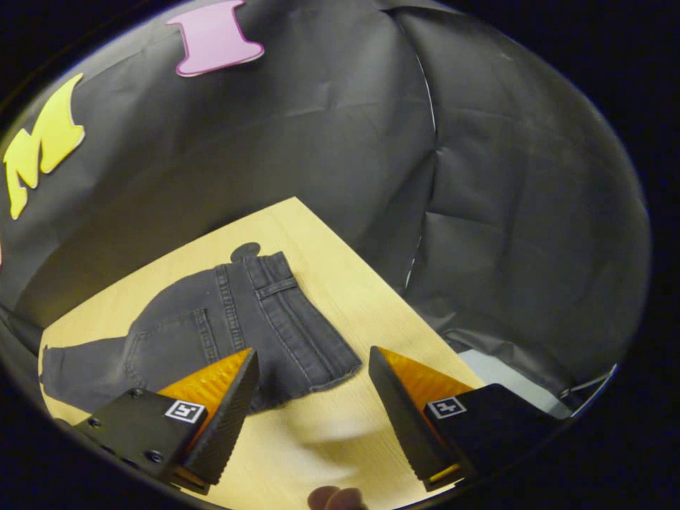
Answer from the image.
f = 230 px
The point at (262,355) is at a depth of 6.9 in.
The picture puts the point at (261,329) at a depth of 7.8 in.
In this image, the depth of the point at (336,270) is roughly 10.4 in.
